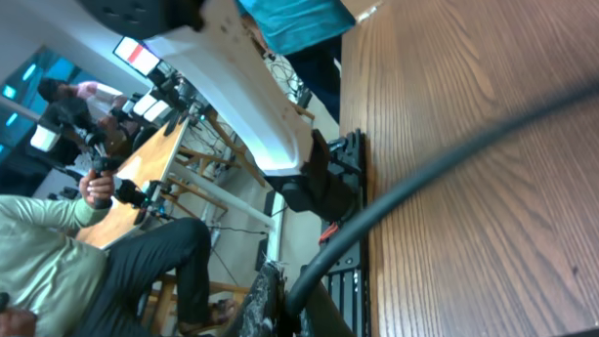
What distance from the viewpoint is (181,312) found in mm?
1216

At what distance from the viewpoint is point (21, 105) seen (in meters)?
3.208

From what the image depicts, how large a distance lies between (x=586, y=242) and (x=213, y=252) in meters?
2.217

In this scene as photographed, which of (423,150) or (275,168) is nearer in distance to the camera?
(275,168)

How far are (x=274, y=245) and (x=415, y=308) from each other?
1.494m

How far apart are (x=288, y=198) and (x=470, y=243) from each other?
0.214 m

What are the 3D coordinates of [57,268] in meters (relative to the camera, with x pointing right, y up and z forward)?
(-0.740, -0.304, 0.955)

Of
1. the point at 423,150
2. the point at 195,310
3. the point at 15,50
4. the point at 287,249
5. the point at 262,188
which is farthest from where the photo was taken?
the point at 15,50

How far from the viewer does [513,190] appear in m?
0.345

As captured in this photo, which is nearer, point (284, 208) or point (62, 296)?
point (62, 296)

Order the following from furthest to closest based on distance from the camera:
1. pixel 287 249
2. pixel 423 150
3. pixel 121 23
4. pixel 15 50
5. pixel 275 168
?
pixel 15 50 > pixel 287 249 > pixel 423 150 > pixel 275 168 > pixel 121 23

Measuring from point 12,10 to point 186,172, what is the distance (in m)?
3.340

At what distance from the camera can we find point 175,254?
1.093 m

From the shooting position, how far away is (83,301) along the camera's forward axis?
0.968m

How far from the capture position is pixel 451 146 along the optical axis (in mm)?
433

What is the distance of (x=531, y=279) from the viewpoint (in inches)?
11.53

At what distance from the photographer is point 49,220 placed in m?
0.996

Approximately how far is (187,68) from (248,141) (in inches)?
4.07

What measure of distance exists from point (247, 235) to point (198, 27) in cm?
190.6

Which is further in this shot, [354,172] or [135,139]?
[135,139]

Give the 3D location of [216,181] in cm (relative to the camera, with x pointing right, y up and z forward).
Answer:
(-76.5, -11.6, 291.8)

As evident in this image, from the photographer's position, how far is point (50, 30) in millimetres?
3418

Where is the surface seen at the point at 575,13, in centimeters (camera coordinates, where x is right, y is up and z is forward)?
(35.5, 20.0, 40.7)
